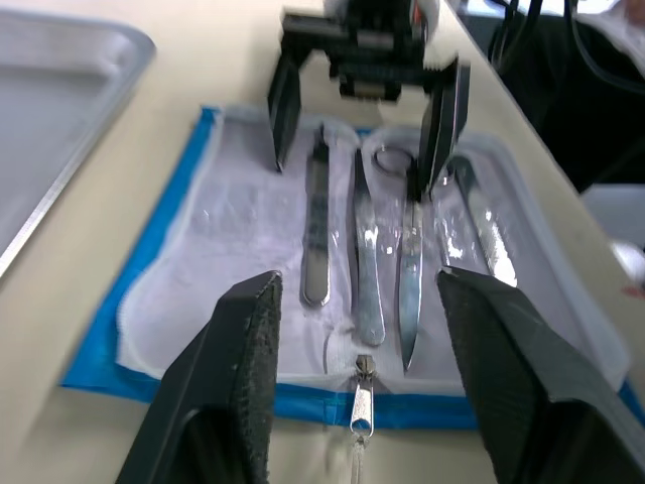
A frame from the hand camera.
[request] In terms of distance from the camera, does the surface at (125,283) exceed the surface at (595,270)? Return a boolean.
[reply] false
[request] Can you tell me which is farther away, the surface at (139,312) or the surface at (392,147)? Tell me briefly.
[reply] The surface at (392,147) is further.
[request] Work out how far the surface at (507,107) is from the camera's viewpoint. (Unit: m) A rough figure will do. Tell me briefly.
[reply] Roughly 0.28 m from the viewpoint.
